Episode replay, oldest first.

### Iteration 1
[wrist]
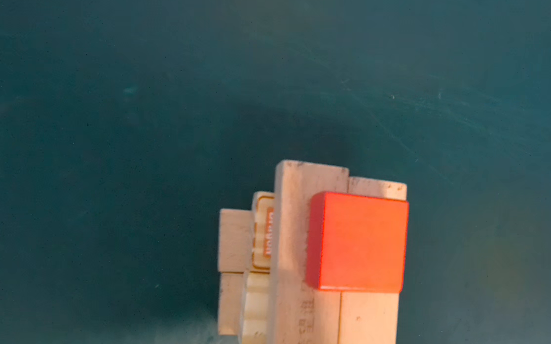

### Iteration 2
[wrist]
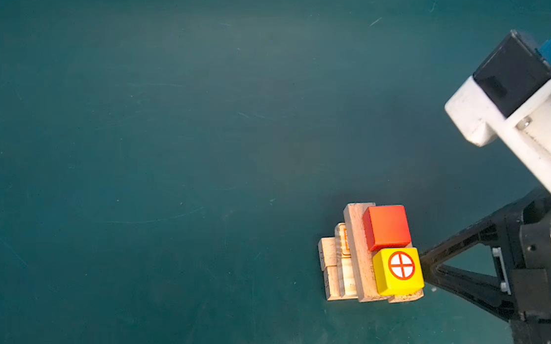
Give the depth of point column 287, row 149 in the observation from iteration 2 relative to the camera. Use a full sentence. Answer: The estimated depth of point column 287, row 149 in the observation from iteration 2 from the camera is 33.5 cm.
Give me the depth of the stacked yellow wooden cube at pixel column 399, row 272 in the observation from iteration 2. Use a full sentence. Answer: The distance from the camera to the stacked yellow wooden cube at pixel column 399, row 272 in the observation from iteration 2 is 21.9 cm.
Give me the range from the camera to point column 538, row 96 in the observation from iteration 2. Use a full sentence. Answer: The range from the camera to point column 538, row 96 in the observation from iteration 2 is 15.7 cm.
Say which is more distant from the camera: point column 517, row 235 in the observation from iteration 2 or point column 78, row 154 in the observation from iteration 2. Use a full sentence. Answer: Of point column 517, row 235 in the observation from iteration 2 and point column 78, row 154 in the observation from iteration 2, the more remote from the camera is point column 78, row 154 in the observation from iteration 2.
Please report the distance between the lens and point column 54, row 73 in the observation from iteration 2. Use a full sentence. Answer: The z-distance from the camera to point column 54, row 73 in the observation from iteration 2 is 34.8 cm.
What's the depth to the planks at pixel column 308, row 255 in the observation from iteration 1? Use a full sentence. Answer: The depth of the planks at pixel column 308, row 255 in the observation from iteration 1 is 11.0 cm.
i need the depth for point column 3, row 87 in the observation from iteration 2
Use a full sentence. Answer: Along the camera's viewing axis, point column 3, row 87 in the observation from iteration 2 is 33.5 cm out.
